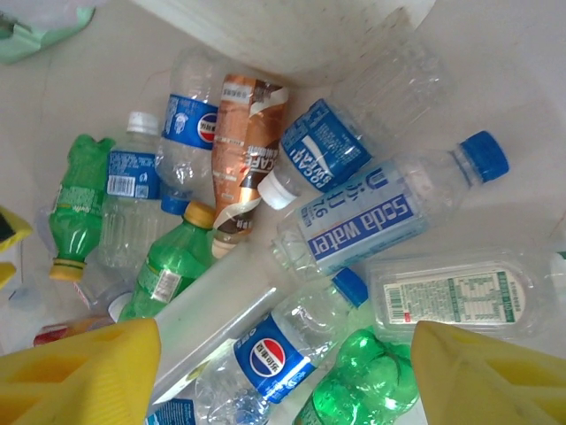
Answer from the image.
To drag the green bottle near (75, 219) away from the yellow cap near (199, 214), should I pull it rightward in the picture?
no

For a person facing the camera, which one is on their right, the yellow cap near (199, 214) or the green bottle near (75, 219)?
the green bottle

